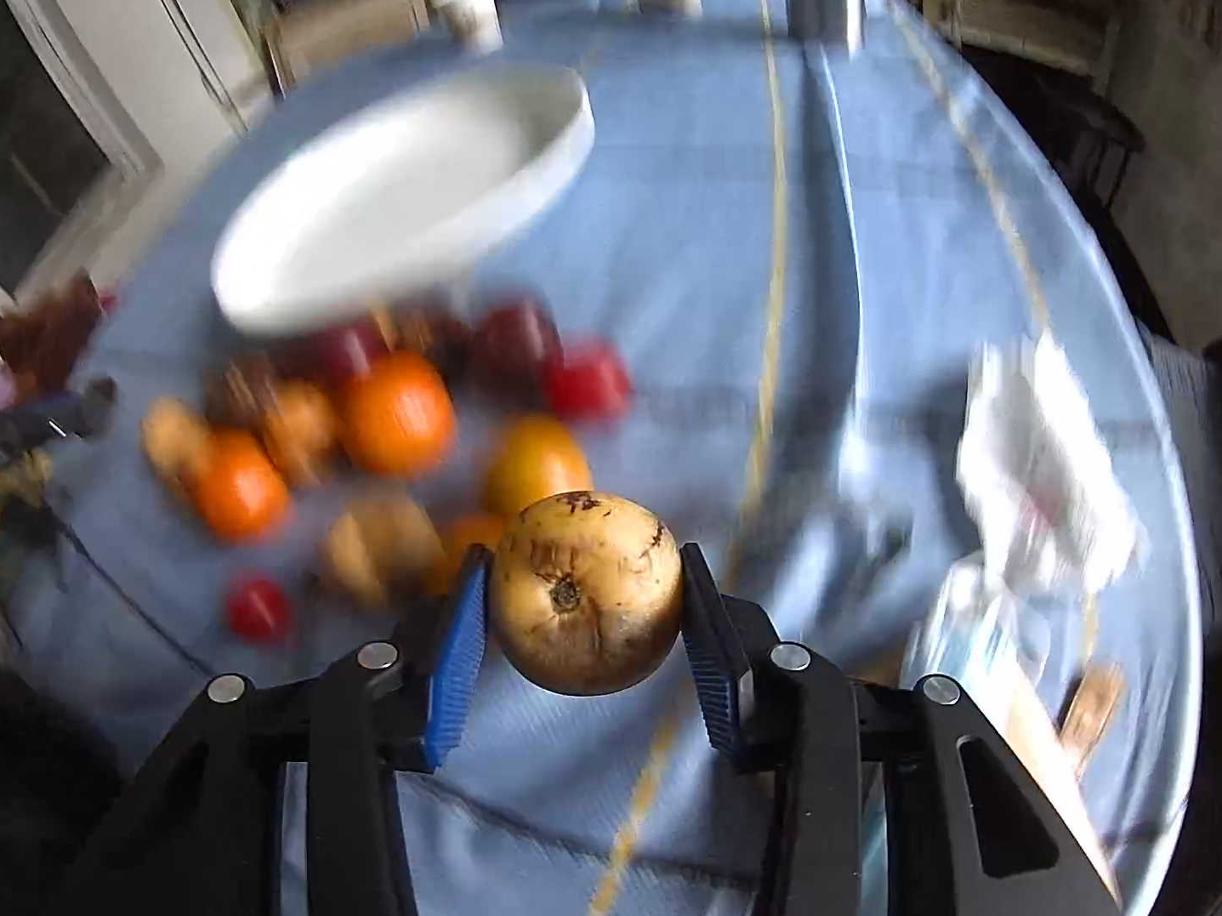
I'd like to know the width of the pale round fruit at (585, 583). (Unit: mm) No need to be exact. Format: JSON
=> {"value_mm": 39}
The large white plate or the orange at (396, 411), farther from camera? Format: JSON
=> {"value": "large white plate"}
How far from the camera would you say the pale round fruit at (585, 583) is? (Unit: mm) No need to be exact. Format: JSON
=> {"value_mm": 99}
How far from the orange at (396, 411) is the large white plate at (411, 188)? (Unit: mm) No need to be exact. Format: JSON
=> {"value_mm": 196}
